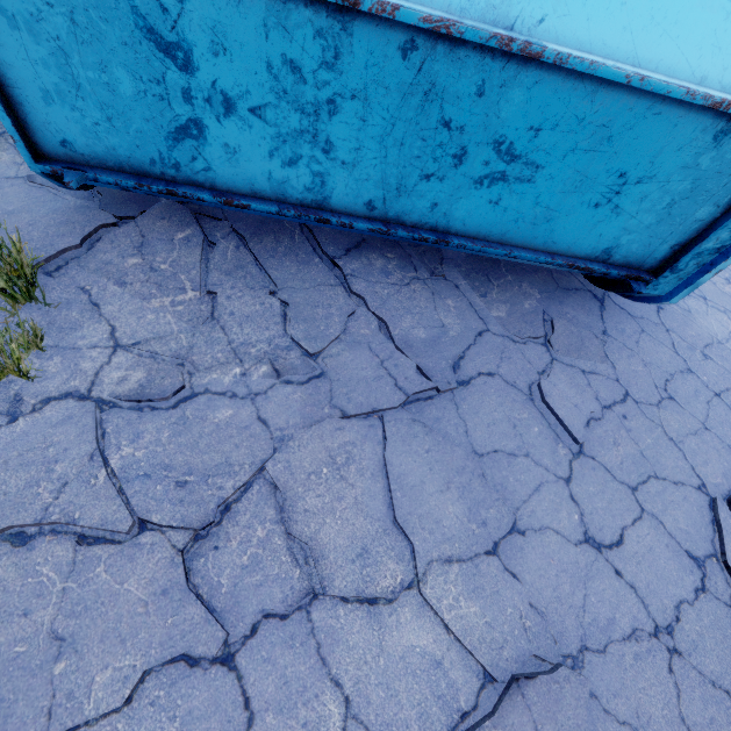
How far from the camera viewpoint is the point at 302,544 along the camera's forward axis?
2200 mm

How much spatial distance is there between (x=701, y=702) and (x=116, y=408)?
392cm

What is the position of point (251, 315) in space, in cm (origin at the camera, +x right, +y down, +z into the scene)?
(-92, -41, 303)

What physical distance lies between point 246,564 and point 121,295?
2275 mm

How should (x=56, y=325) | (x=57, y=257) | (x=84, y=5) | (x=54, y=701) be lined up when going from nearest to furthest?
(x=54, y=701) < (x=84, y=5) < (x=56, y=325) < (x=57, y=257)

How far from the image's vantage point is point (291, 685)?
1837 millimetres

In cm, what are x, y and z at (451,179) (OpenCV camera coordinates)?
(63, -137, 272)

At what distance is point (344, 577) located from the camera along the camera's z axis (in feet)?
6.93

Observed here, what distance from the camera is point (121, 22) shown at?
2.01 m

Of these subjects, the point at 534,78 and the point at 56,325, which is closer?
the point at 534,78

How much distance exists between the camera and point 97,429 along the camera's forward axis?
2.34m

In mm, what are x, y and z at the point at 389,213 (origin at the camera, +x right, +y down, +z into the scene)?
(198, -1227, 2986)

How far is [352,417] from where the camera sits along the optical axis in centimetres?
274

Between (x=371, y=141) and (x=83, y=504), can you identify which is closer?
(x=83, y=504)

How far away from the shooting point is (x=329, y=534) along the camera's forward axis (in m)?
2.23

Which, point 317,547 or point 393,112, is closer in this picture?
point 317,547

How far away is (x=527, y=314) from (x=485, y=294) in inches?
18.1

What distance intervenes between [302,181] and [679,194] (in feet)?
9.29

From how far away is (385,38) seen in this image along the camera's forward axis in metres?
2.03

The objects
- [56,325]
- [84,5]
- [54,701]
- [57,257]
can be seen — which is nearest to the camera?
[54,701]

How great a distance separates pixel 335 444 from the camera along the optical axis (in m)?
2.56

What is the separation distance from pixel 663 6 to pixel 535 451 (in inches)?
110

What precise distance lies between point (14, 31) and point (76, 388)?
2.04m
